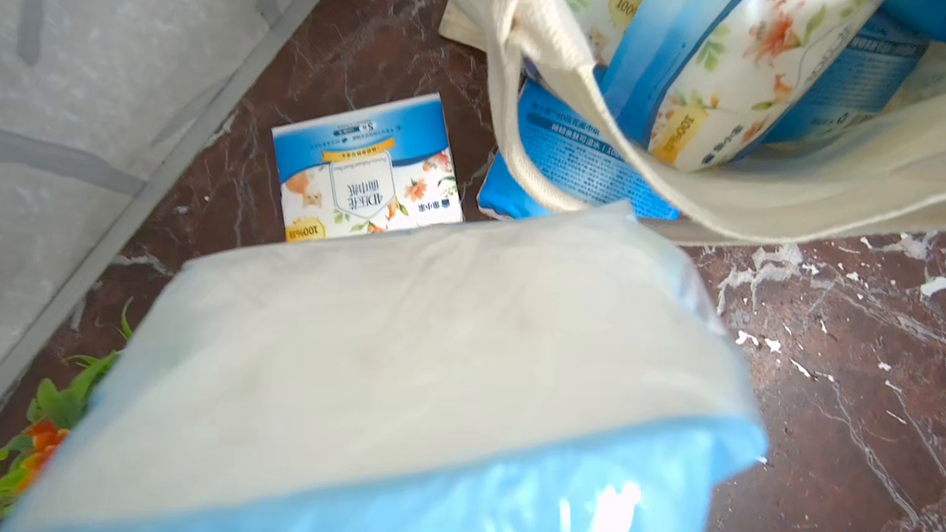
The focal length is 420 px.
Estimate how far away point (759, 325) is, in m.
0.34
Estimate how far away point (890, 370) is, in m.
0.33
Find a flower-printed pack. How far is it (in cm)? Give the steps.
Pixel: (366, 162)
Edges: (281, 180), (451, 157)
Size in pixels = √((451 - 281)² + (180 - 157)²) = 172 px
Real size ≈ 12.6 cm
Depth = focal length × real size / size in pixels = 420 × 12.6 / 172 = 30.8 cm
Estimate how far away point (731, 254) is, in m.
0.35
